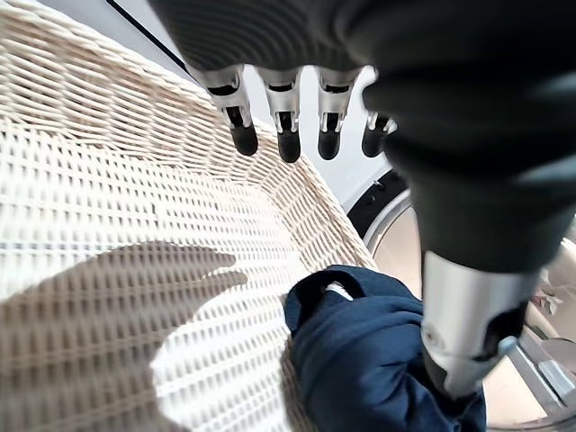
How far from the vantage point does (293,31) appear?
0.225ft

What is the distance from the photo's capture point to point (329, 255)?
29.8 centimetres

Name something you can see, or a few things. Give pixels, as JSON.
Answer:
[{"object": "blue garment", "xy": [369, 361]}]

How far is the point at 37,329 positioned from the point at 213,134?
188mm

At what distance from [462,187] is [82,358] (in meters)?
0.161

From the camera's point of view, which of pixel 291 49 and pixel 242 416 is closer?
pixel 291 49

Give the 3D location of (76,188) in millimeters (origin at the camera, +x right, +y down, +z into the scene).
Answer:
(-133, -27, 173)

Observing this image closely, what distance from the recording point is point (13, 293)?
0.399ft

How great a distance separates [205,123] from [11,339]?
0.622ft

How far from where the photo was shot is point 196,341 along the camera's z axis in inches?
6.72

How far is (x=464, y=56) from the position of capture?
0.044 meters

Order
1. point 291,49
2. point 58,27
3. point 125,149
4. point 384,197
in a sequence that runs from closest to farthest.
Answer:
point 291,49, point 58,27, point 125,149, point 384,197

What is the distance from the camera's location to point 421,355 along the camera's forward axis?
164 mm

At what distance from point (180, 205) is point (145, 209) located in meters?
0.030

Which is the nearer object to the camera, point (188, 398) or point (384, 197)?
point (188, 398)

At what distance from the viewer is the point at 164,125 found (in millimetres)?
221

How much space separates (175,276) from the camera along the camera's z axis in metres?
0.186

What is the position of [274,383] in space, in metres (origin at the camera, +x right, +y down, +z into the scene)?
(-0.013, 0.104, 0.194)
